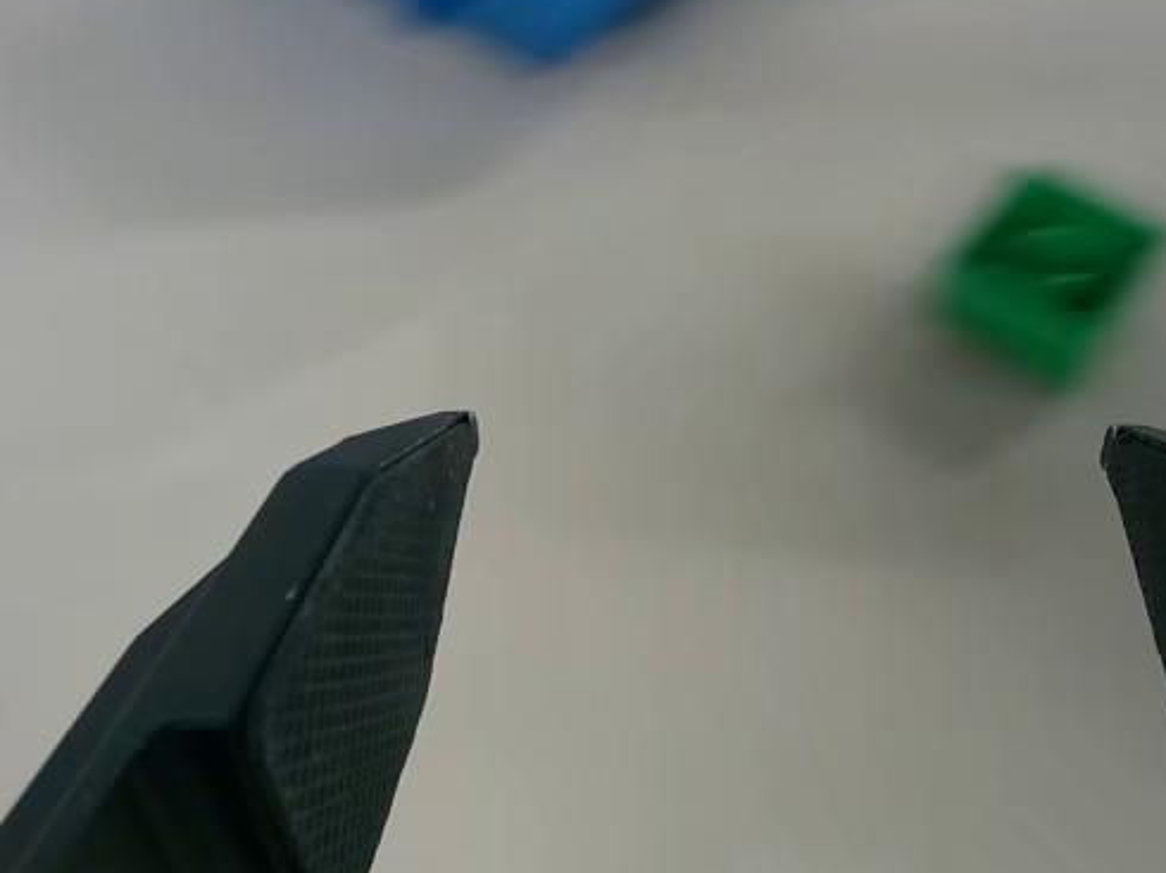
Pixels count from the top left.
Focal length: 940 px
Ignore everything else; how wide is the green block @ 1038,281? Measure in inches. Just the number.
1.3
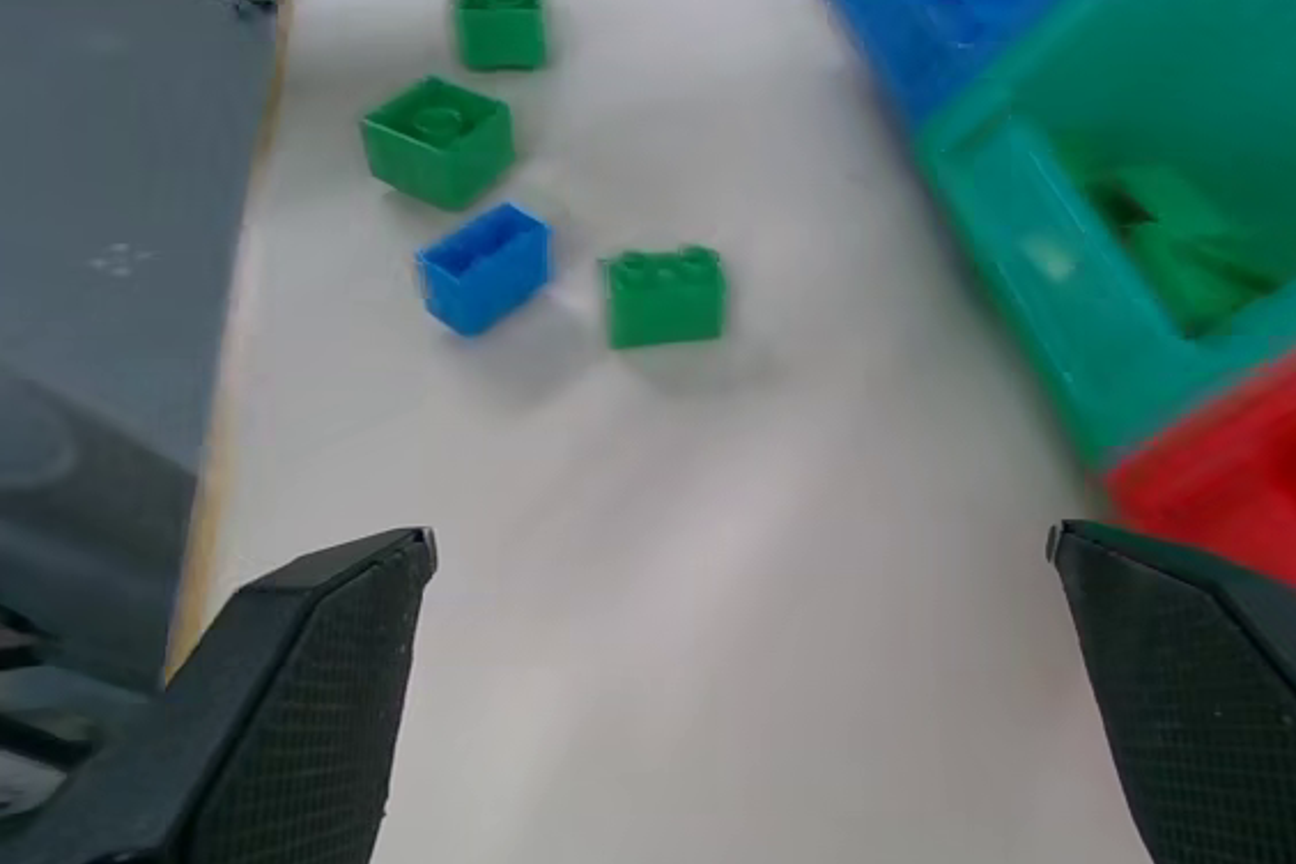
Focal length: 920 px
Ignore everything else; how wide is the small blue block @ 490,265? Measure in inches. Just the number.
1.0
